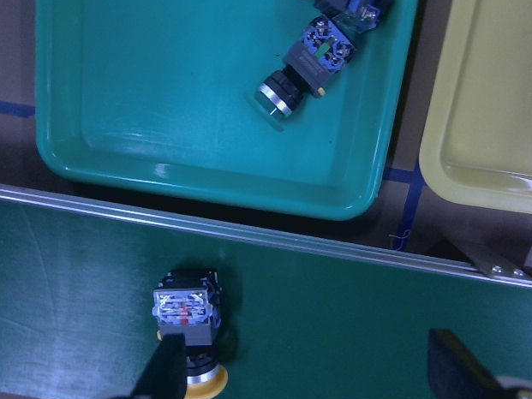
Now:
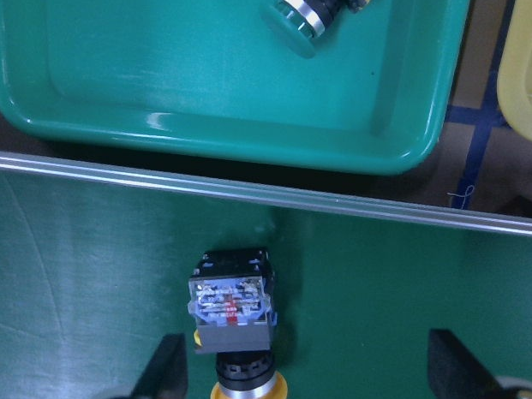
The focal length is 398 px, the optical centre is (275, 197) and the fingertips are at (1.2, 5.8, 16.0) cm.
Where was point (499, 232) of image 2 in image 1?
[419, 270]
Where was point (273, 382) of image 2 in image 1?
[216, 371]
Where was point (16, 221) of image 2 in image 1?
[29, 241]
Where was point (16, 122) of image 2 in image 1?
[56, 168]
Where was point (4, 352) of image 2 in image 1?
[10, 343]
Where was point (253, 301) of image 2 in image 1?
[200, 308]
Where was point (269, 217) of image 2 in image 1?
[220, 247]
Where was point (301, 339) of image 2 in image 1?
[242, 341]
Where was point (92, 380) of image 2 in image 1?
[78, 368]
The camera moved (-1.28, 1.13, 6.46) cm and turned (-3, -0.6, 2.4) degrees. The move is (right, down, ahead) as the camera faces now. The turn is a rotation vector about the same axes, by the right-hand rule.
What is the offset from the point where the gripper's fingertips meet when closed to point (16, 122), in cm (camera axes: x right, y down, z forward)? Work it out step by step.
In image 1: (56, 168)
Lens distortion: small
With the camera's turn undone = (56, 168) rotated by (3, 0.6, -2.4) degrees = (59, 156)
Disparity in x = 59 − 16 = 43 px
Pixels from centre = 59 − 275 = -216 px
Depth = (focal length × move right − pixels from centre × move ahead) / disparity = (398 × (-1.28) − (-216) × 6.46) / 43 = (-509.44 − (-1395.36)) / 43 = 885.92 / 43 = 20.6 cm
Right of the camera = (x − centre x) × depth / focal length = (16 − 275) × 20.6 / 398 = -13.4 cm
Down from the camera = (y − centre y) × depth / focal length = (122 − 197) × 20.6 / 398 = -3.9 cm
From the fingertips = (right, down, depth) − fingertips = (-13.4, -3.9, 20.6) − (1.2, 5.8, 16.0) = (-14.6, -9.7, 4.6) cm
Would closing now pinch that exact spot? no
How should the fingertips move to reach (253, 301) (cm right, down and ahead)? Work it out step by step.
In image 1: (200, 308)
Lens distortion: too large to triangulate
Depth ≈ 18.1 cm
Right of the camera = (x − centre x) × depth / focal length = (253 − 275) × 18.1 / 398 = -1.0 cm
Down from the camera = (y − centre y) × depth / focal length = (301 − 197) × 18.1 / 398 = 4.7 cm
From the fingertips = (right, down, depth) − fingertips = (-1.0, 4.7, 18.1) − (1.2, 5.8, 16.0) = (-2.2, -1.1, 2.1) cm
Would closing now pinch that exact spot? no
